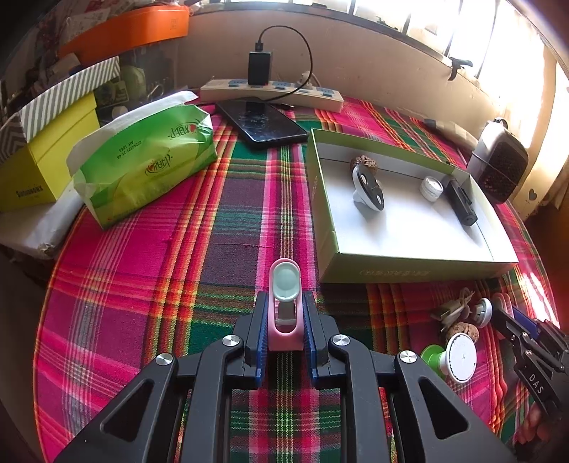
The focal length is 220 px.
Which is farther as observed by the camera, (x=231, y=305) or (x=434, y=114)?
(x=434, y=114)

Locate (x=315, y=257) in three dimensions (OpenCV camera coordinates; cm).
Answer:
(2.2, 1.1, 15.3)

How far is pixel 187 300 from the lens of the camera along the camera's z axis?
12.4 cm

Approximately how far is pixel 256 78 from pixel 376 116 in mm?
245

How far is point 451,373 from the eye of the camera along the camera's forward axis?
0.080 meters

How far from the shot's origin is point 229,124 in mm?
255

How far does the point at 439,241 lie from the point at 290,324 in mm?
173

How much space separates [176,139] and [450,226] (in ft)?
0.958

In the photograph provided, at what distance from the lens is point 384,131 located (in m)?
0.318

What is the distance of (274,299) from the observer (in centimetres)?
10.9

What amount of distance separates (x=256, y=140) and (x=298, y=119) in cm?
11.0

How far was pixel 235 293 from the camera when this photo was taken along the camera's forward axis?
5.17 inches

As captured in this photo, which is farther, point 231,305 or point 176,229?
point 176,229

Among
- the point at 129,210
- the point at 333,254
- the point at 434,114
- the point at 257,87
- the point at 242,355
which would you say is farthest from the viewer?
the point at 434,114

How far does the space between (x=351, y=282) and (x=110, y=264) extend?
177mm

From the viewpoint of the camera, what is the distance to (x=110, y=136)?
4.32 inches

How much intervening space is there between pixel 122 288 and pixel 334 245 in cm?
14.2

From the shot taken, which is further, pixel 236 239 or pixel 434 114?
pixel 434 114

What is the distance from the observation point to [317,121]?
0.282 meters

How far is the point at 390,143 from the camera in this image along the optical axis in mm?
288

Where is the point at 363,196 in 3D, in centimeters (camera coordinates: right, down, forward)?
(6.5, -3.8, 16.9)

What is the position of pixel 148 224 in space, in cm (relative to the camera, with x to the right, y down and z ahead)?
(-10.9, -1.4, 15.2)

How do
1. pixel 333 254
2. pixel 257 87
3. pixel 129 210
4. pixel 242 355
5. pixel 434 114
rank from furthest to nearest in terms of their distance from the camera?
pixel 434 114 → pixel 257 87 → pixel 129 210 → pixel 333 254 → pixel 242 355
